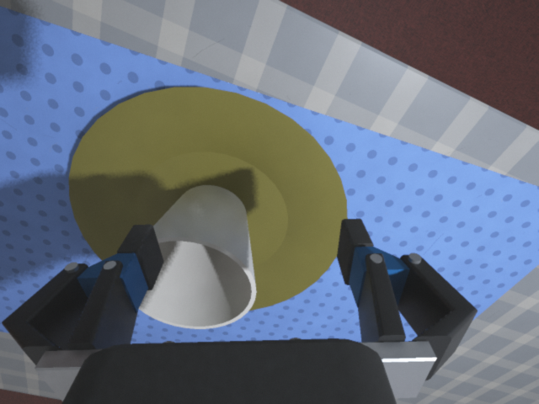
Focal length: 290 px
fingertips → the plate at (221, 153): 102 mm
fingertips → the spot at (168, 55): 138 mm
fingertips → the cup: 119 mm
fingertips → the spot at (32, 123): 200 mm
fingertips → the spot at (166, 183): 127 mm
